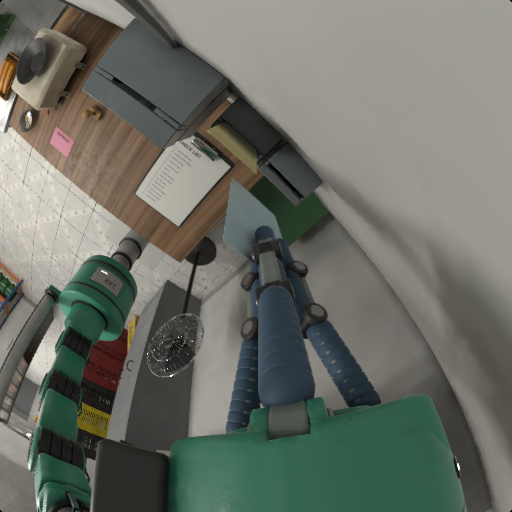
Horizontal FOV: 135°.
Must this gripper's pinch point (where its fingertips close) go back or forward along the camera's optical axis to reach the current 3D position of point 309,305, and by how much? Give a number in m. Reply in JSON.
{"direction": "back", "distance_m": 0.057}

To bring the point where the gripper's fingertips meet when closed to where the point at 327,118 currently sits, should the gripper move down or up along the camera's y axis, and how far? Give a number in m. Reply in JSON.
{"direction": "up", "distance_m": 0.071}

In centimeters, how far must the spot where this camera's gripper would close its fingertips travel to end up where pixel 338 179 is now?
12.6

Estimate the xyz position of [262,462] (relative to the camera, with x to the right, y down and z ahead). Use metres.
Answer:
(0.001, 0.039, 0.028)

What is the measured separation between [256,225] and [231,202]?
0.03 metres

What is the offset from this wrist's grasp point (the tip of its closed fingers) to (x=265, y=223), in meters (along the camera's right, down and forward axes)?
(0.000, -0.030, 0.058)

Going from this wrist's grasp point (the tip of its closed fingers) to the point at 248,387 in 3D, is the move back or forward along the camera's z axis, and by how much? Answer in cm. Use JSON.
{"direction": "back", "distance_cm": 8.0}

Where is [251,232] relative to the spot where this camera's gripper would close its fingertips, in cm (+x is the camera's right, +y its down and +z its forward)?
(-1.4, -1.5, 0.5)

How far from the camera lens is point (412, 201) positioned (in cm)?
8.3

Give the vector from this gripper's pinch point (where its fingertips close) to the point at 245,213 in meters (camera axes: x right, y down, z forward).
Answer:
(-0.020, -0.035, 0.027)

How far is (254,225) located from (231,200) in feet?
0.10

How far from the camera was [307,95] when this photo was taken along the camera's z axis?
0.09 metres

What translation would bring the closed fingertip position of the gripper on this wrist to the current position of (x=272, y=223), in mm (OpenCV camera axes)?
(10, -34, 82)

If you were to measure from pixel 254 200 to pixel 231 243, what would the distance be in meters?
0.14

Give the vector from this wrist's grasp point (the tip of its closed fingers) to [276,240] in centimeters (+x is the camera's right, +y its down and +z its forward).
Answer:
(0.3, -0.5, -3.8)

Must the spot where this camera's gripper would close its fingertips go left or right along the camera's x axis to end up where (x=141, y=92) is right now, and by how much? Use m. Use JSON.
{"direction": "left", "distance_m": 0.162}

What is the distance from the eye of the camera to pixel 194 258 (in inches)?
75.21

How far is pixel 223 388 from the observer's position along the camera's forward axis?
3.943 feet

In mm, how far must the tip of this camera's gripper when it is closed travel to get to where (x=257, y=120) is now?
246

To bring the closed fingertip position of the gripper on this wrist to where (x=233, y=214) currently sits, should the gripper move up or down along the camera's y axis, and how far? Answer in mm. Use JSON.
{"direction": "up", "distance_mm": 29}
